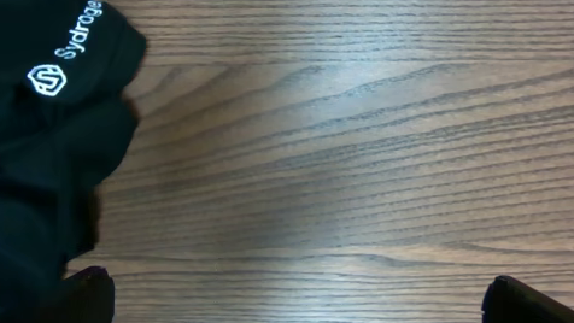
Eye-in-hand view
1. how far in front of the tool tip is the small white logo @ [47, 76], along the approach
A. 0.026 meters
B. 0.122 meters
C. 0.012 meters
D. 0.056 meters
B. 0.122 meters
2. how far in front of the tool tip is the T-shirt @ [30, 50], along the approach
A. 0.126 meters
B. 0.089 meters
A. 0.126 meters
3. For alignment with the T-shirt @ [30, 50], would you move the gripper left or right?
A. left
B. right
A. left
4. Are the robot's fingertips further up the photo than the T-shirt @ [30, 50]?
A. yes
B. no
B. no
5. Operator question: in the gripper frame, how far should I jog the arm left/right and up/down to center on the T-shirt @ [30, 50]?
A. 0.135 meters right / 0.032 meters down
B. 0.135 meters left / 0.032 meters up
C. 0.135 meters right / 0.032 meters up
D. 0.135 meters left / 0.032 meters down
B. 0.135 meters left / 0.032 meters up
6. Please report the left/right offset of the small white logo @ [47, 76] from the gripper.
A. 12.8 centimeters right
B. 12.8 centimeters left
B. 12.8 centimeters left
